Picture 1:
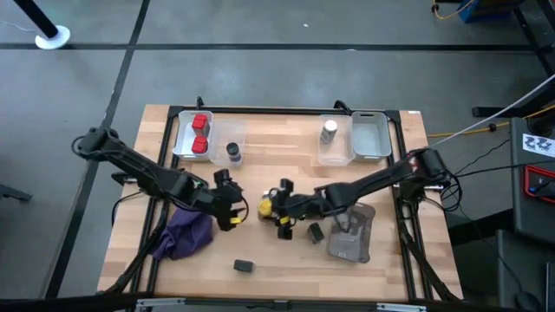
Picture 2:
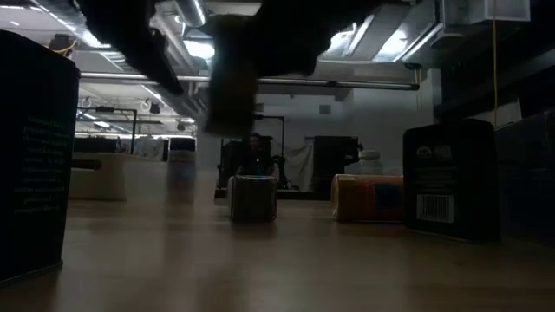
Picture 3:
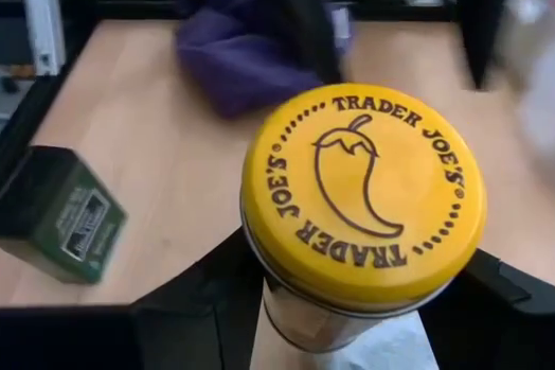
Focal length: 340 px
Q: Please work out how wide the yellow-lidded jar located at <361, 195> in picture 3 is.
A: 1.9 inches.
